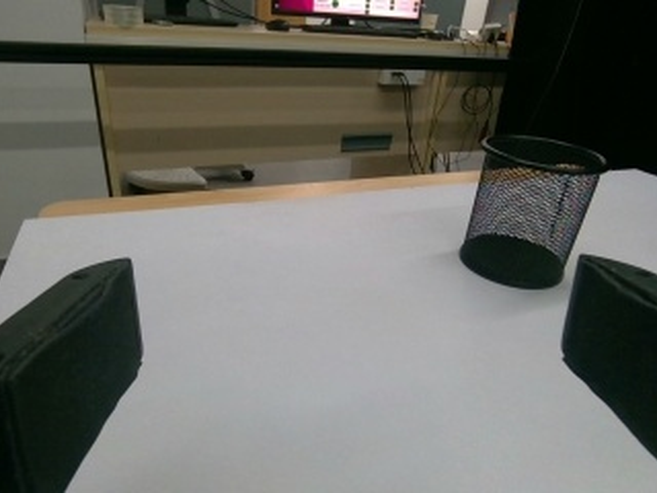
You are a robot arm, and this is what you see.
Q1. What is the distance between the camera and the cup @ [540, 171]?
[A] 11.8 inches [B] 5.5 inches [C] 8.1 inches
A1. [A] 11.8 inches

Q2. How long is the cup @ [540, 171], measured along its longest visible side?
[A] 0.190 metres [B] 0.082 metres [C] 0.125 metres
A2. [C] 0.125 metres

